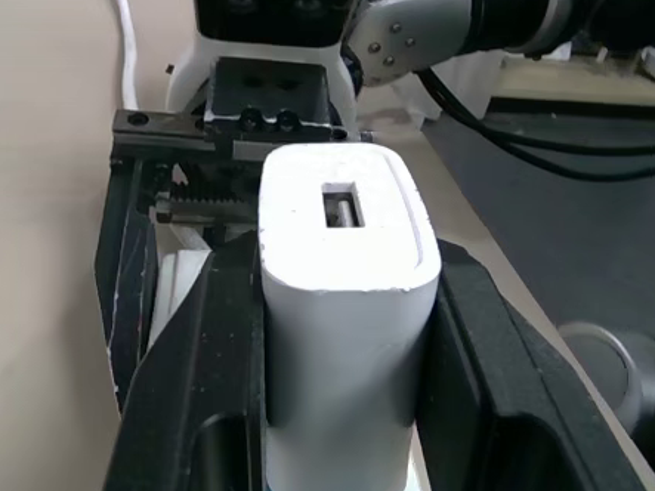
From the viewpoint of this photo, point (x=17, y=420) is 6.3 in away.
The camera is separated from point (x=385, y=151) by 3.6 in.
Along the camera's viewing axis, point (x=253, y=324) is 2.8 in out.
